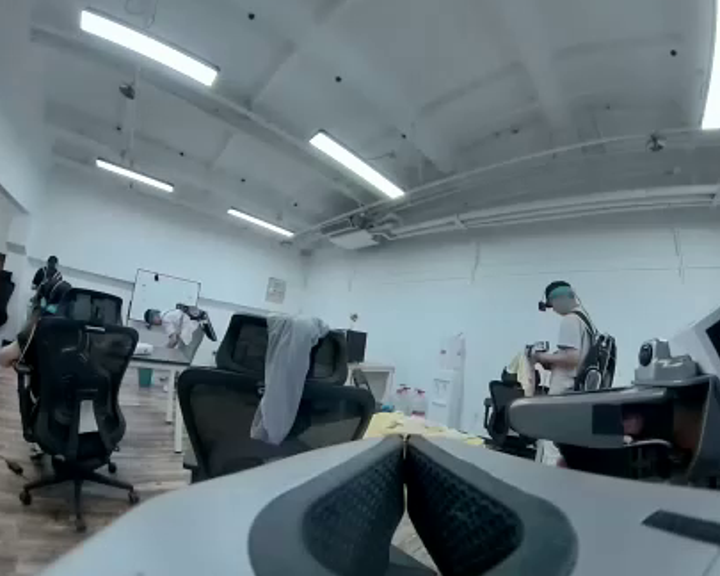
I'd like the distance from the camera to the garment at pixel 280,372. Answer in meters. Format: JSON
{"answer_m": 0.53}
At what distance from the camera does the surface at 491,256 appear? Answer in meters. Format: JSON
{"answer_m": 3.35}
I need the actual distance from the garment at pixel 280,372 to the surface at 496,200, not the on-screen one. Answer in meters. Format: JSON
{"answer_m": 3.52}
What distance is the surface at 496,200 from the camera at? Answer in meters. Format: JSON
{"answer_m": 3.15}
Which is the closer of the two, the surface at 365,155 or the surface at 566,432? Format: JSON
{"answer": "surface at 566,432"}
